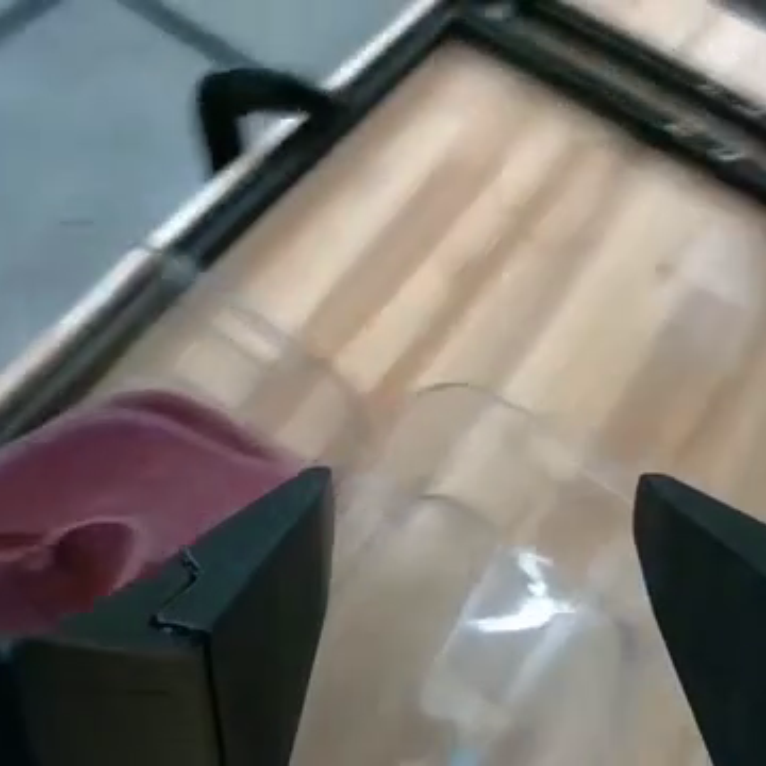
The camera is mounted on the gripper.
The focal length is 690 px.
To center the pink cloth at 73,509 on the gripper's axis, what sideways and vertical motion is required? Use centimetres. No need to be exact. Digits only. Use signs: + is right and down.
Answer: [-17, 10]
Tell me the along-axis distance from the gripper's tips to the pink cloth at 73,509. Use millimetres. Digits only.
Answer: 166
